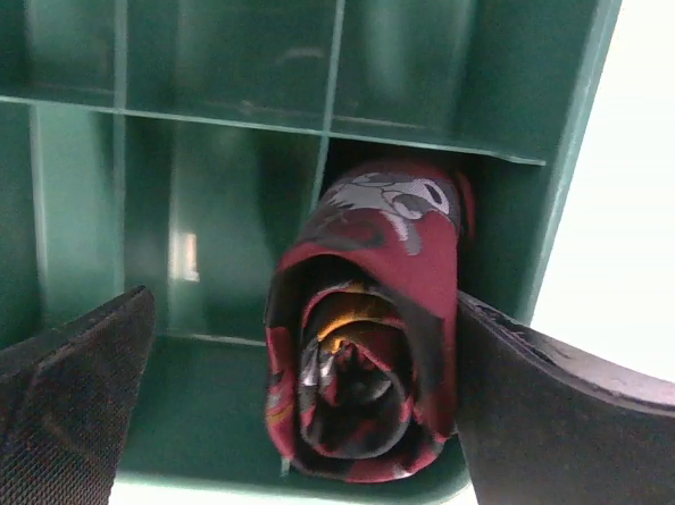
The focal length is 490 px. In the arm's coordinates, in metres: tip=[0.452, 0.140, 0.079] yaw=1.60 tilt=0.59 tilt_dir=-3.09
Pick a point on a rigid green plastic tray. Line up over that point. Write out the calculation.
Rigid green plastic tray: pixel (144, 97)
Where the gripper would land: (292, 298)
Offset right in the image ≈ -0.055 m
Offset up in the image ≈ 0.059 m
Image right, in the arm's axes = (cos(yaw), sin(yaw)) = (cos(1.60), sin(1.60)) = (-0.029, 1.000)
Image up, in the arm's axes = (-sin(yaw), cos(yaw)) = (-1.000, -0.029)
Move = offset right × image right + offset up × image up = -0.055 × (-0.029, 1.000) + 0.059 × (-1.000, -0.029) = (-0.057, -0.057) m
New position = tip + move = (0.452, 0.140) + (-0.057, -0.057) = (0.395, 0.083) m
Distance to move = √((-0.057)² + (-0.057)²) = 0.081 m
Lined up to begin with (within 0.02 m)? 0.081 ≥ 0.02, so no
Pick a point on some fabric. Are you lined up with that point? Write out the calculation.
Fabric: pixel (359, 320)
Where the gripper would land: (292, 298)
Offset right in the image ≈ 0.017 m
Offset up in the image ≈ 0.006 m, ignoring height (the point only appears below the landing spot because of the viewpoint)
Image right, in the arm's axes = (cos(yaw), sin(yaw)) = (cos(1.60), sin(1.60)) = (-0.029, 1.000)
Image up, in the arm's axes = (-sin(yaw), cos(yaw)) = (-1.000, -0.029)
Move = offset right × image right + offset up × image up = 0.017 × (-0.029, 1.000) + 0.006 × (-1.000, -0.029) = (-0.006, 0.017) m
New position = tip + move = (0.452, 0.140) + (-0.006, 0.017) = (0.446, 0.157) m
Distance to move = √((-0.006)² + 0.017²) = 0.018 m
Lined up (within 0.02 m)? 0.018 < 0.02, so yes
